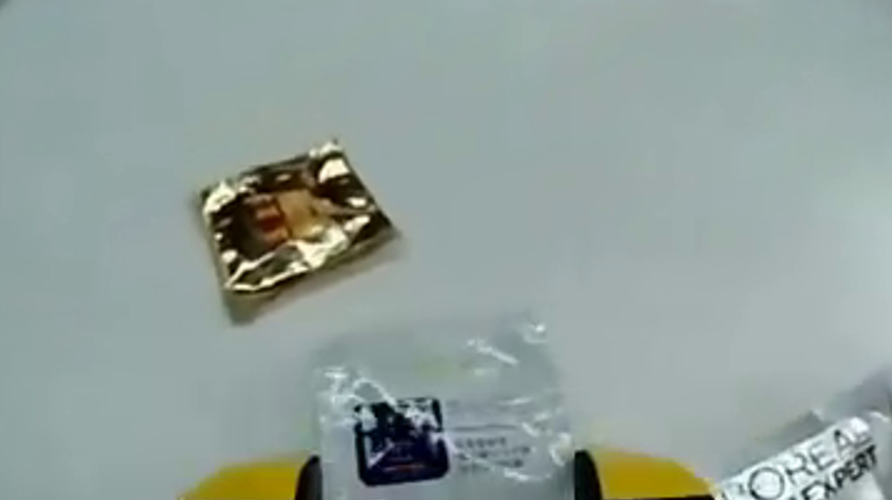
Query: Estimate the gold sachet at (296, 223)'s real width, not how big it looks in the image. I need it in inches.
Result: Probably around 2.5 inches.
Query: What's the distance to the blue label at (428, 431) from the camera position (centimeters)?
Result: It's about 14.0 centimeters away.
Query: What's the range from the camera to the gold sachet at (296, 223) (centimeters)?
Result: 18.7 centimeters, roughly.
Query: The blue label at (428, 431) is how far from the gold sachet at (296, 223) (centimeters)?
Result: Straight line: 8.9 centimeters.
